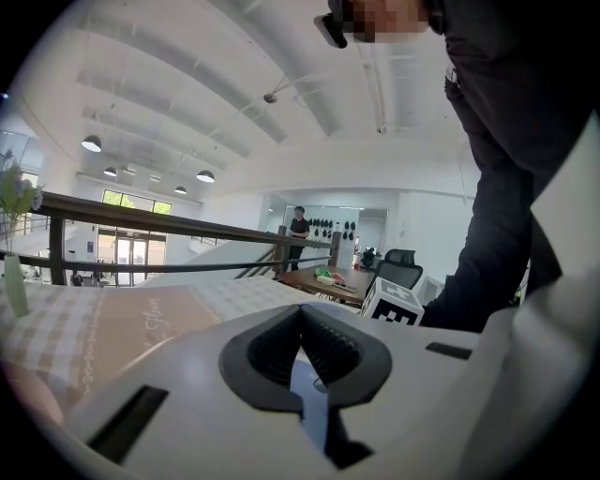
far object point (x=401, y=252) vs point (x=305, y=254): point (x=305, y=254)
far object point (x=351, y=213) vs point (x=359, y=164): point (x=351, y=213)
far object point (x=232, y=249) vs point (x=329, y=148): point (x=329, y=148)
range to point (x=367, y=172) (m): 2.44
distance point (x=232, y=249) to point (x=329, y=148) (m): 2.98
